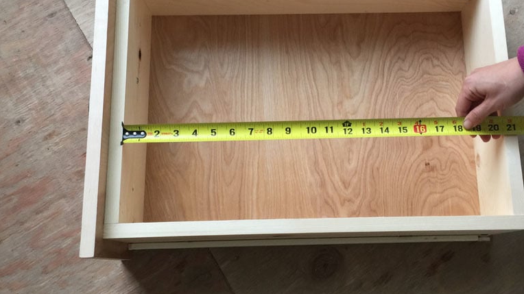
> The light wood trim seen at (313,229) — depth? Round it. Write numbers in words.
eighty-two centimetres
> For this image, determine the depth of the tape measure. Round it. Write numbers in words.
eighty-nine centimetres
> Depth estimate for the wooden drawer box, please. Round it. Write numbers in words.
ninety-nine centimetres
